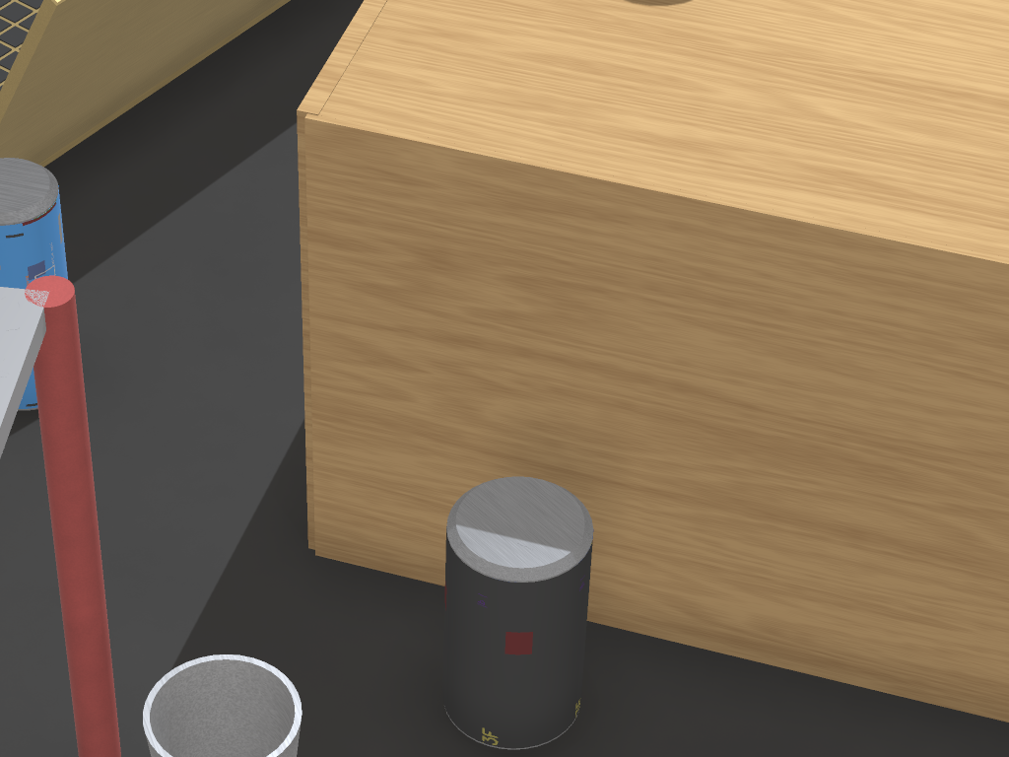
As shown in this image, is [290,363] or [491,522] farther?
[290,363]

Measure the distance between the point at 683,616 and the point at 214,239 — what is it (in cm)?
39.6

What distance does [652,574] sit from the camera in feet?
4.254

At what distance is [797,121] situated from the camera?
1.186m

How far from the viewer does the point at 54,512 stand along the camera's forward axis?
43.96 inches

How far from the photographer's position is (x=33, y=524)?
1.369 meters

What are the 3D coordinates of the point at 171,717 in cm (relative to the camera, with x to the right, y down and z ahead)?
(-14.5, 14.8, 117.7)

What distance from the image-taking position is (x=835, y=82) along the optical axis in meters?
1.209

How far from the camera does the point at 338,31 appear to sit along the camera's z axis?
5.581ft

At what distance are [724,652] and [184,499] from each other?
0.289 m

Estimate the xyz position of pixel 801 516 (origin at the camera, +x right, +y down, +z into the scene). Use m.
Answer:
(0.137, 0.064, 1.243)

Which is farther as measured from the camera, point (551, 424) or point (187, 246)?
point (187, 246)

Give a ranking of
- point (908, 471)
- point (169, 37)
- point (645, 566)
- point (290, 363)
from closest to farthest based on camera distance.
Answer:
point (908, 471) → point (645, 566) → point (290, 363) → point (169, 37)

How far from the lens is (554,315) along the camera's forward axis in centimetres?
120.8

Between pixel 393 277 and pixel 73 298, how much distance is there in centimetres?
21.2

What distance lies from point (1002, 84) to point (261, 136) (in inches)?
21.61

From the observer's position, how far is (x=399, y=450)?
129.3cm

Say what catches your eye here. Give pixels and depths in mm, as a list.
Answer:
- can [515,611]: 1200 mm
